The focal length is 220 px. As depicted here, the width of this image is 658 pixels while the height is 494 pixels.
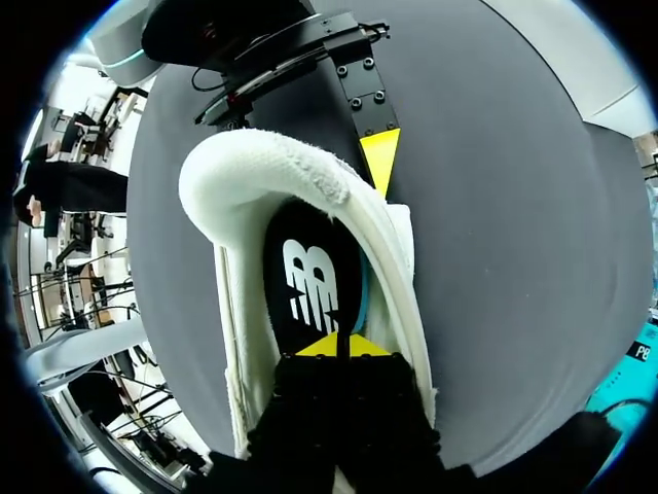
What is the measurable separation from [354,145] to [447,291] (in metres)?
0.13

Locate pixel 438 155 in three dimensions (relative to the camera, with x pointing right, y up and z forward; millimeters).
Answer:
(69, 72, 137)

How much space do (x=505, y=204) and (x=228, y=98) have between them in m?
0.21

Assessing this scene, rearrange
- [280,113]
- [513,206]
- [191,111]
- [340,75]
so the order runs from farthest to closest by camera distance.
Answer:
[191,111]
[280,113]
[513,206]
[340,75]

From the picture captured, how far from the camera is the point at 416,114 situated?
137 millimetres

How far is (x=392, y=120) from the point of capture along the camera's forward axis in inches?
3.39

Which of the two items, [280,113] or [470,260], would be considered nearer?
[470,260]

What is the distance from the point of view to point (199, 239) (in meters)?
0.18

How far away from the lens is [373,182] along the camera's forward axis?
0.10m

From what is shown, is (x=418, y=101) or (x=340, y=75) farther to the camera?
(x=418, y=101)

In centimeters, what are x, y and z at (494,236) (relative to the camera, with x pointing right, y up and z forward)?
(11.1, 1.3, 13.2)

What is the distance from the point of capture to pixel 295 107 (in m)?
0.15

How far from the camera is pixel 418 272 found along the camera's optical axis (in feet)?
0.47

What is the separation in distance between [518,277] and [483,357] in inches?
2.81

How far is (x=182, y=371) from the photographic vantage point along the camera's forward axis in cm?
20.1

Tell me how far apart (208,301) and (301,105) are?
20.3 cm

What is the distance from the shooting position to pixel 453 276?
14.0cm
